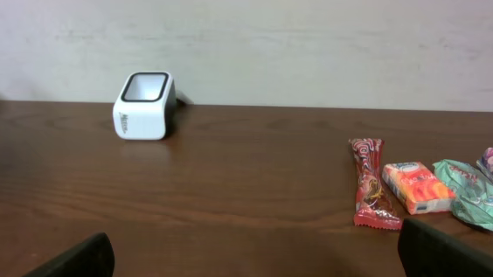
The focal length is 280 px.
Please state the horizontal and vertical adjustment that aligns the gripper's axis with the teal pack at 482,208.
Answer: right: 24.9 cm and down: 11.2 cm
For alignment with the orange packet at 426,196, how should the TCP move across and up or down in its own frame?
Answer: right: 20.6 cm and down: 11.6 cm
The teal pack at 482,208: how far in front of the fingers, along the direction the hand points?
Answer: 17.5 cm
